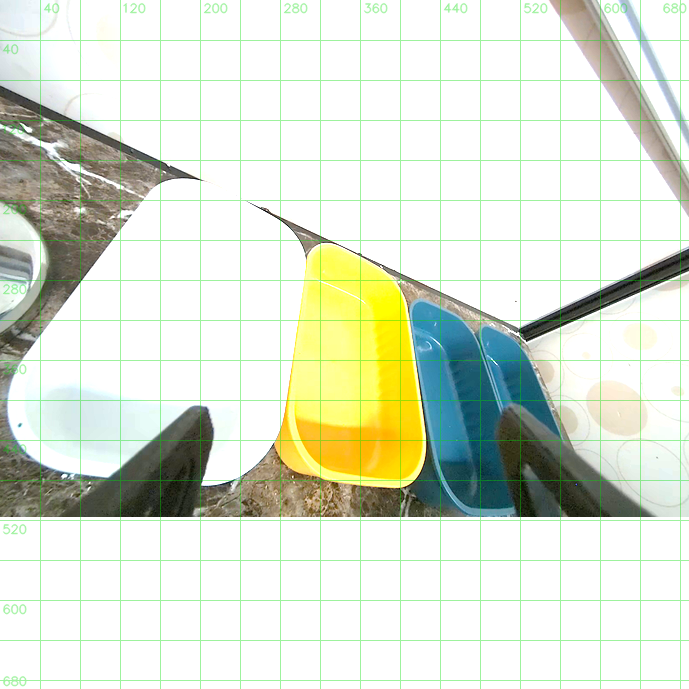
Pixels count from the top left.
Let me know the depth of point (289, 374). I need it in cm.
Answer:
25.3 cm
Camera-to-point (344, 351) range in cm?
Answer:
38.0 cm
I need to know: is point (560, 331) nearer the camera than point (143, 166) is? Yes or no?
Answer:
No
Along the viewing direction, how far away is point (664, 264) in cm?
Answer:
61.3 cm
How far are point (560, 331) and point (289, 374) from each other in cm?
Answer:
81.7 cm
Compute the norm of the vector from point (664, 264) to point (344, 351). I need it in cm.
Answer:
75.0 cm
